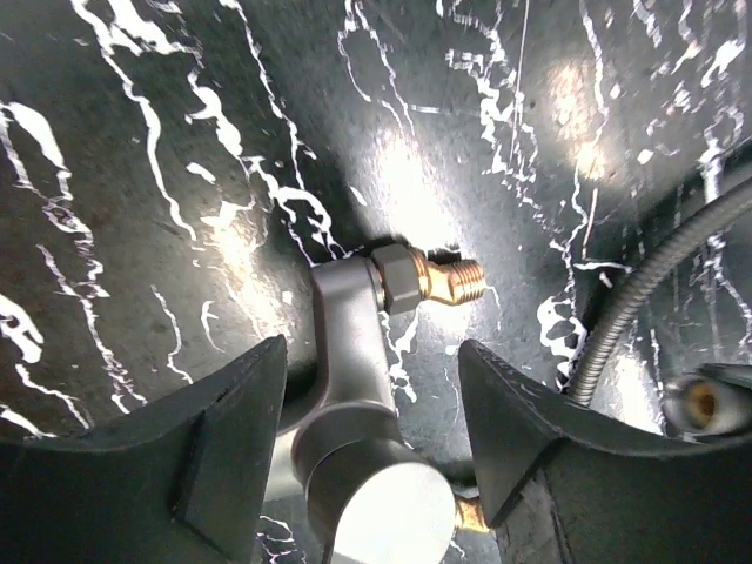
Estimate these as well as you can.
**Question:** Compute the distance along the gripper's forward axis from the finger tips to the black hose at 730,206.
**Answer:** around 8.6cm

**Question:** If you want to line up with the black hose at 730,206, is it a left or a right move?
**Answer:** right

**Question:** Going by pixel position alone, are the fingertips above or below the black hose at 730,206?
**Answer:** below

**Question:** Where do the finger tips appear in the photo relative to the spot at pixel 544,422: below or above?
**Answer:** above

